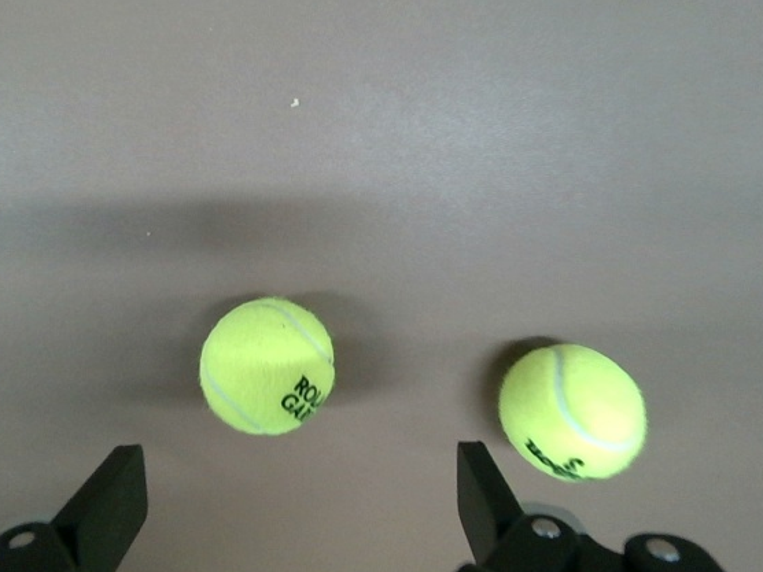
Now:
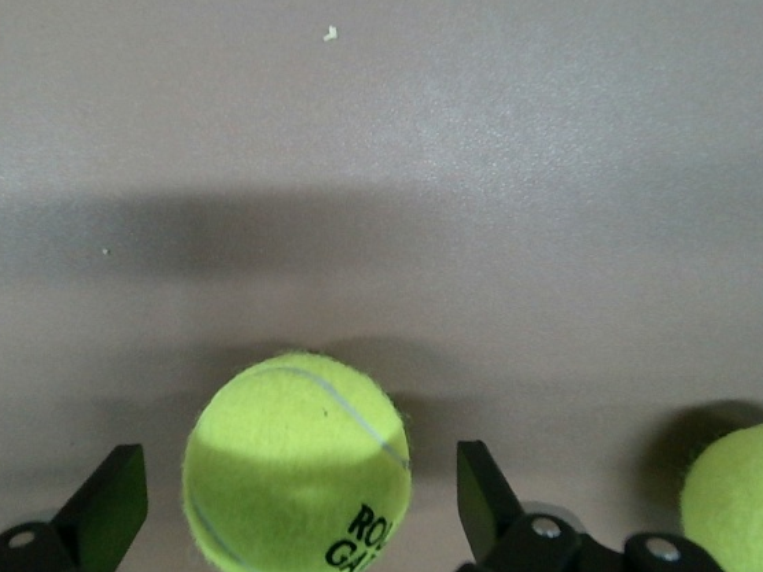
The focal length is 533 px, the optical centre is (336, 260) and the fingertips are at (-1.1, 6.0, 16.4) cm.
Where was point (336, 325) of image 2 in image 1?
[294, 284]
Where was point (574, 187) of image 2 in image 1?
[443, 201]
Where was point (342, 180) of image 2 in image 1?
[300, 193]
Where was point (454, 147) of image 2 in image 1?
[370, 174]
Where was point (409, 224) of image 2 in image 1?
[342, 221]
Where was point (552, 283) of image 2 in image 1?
[430, 260]
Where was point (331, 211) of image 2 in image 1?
[293, 212]
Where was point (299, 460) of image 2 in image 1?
[268, 350]
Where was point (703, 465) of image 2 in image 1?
[513, 372]
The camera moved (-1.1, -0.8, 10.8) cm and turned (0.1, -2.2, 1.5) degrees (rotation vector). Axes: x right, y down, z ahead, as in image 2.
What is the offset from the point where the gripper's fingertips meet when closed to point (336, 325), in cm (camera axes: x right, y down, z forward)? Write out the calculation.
Same point in image 1: (294, 284)
Lens distortion: small
With the camera's turn undone = (294, 284) rotated by (-0.1, 2.2, -1.5) degrees = (315, 286)
Disparity in y = 286 - 325 = -39 px
Pixels from centre = 286 - 260 = 26 px
Depth = (focal length * move down - pixels from centre * move ahead) / disparity = (533 * (-0.8) - 26 * 10.8) / (-39) = (-426.4 - 280.8) / (-39) = -707.2 / (-39) = 18.1 cm
Right of the camera = (x - centre x) * depth / focal length = (336 - 336) * 18.1 / 533 = 0.0 cm
Down from the camera = (y - centre y) * depth / focal length = (325 - 260) * 18.1 / 533 = 2.2 cm
From the fingertips = (right, down, depth) - fingertips = (0.0, 2.2, 18.1) - (-1.1, 6.0, 16.4) = (1.1, -3.8, 1.7) cm
Would the fingertips close on that exact spot? no
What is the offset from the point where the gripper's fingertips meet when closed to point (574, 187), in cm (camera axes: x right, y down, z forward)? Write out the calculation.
Same point in image 1: (443, 201)
Lens distortion: small
With the camera's turn undone = (443, 201) rotated by (-0.1, 2.2, -1.5) degrees = (463, 198)
Disparity in x = 463 - 574 = -111 px
Pixels from centre = 463 - 336 = 127 px
Depth = (focal length * move right - pixels from centre * move ahead) / disparity = (533 * (-1.1) - 127 * 10.8) / (-111) = (-586.3 - 1371.6) / (-111) = -1957.9 / (-111) = 17.6 cm
Right of the camera = (x - centre x) * depth / focal length = (574 - 336) * 17.6 / 533 = 7.9 cm
Down from the camera = (y - centre y) * depth / focal length = (187 - 260) * 17.6 / 533 = -2.4 cm
From the fingertips = (right, down, depth) - fingertips = (7.9, -2.4, 17.6) - (-1.1, 6.0, 16.4) = (9.0, -8.4, 1.2) cm
Would the fingertips close on that exact spot? no
